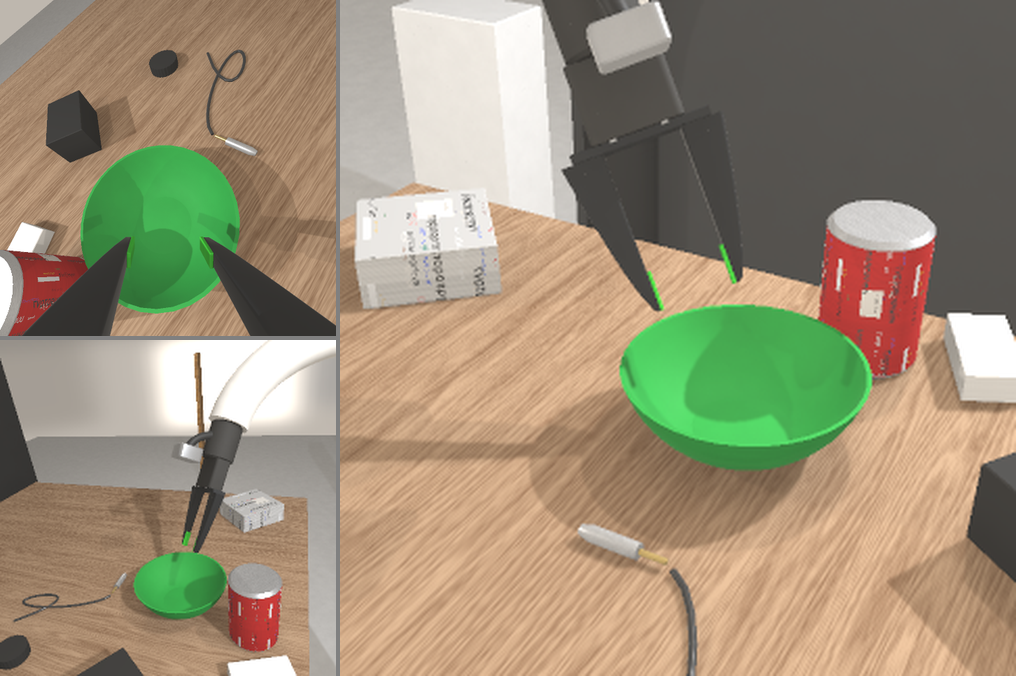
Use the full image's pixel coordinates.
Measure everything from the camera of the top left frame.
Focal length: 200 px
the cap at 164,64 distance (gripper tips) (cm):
31.3
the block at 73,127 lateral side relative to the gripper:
left
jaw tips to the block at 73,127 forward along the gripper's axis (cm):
14.3
